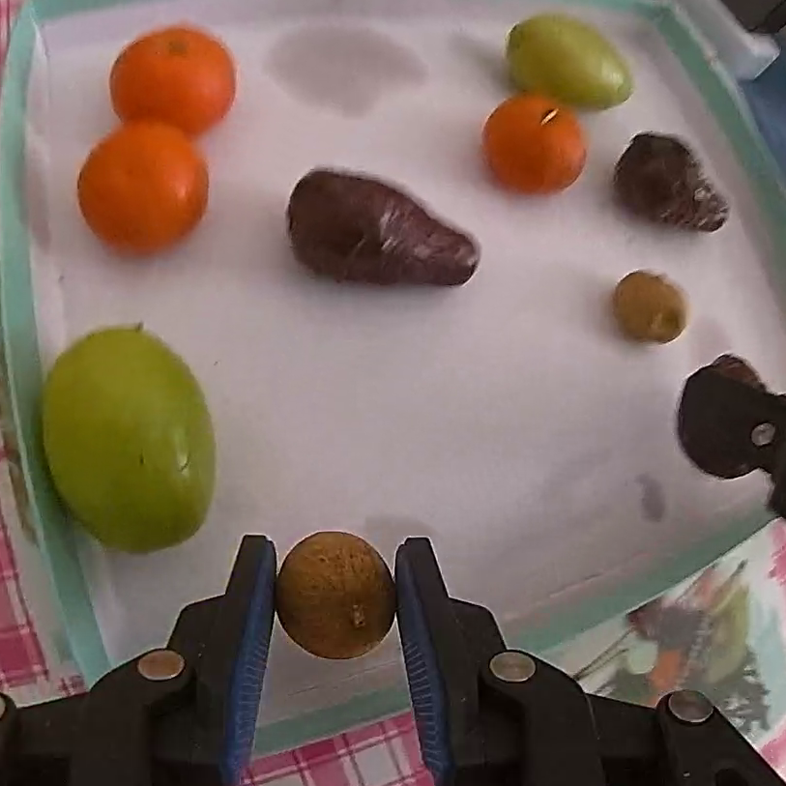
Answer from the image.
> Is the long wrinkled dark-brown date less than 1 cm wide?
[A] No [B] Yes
[A] No
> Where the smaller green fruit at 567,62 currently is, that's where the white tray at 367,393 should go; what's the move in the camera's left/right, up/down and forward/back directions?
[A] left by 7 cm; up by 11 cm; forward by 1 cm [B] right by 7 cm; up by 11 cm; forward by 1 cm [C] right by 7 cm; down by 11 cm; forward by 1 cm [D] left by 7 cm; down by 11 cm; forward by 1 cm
[B] right by 7 cm; up by 11 cm; forward by 1 cm
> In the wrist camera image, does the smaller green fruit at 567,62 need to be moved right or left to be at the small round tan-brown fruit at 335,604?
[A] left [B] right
[A] left
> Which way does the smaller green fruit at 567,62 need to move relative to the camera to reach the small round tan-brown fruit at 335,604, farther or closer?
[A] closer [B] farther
[A] closer
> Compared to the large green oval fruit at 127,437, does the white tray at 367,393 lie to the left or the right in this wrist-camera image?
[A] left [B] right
[B] right
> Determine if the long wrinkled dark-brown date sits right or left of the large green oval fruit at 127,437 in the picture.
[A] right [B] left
[A] right
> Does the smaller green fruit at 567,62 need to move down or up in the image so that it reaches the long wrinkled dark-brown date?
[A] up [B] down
[B] down
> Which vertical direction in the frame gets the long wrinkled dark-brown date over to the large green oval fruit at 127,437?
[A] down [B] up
[A] down
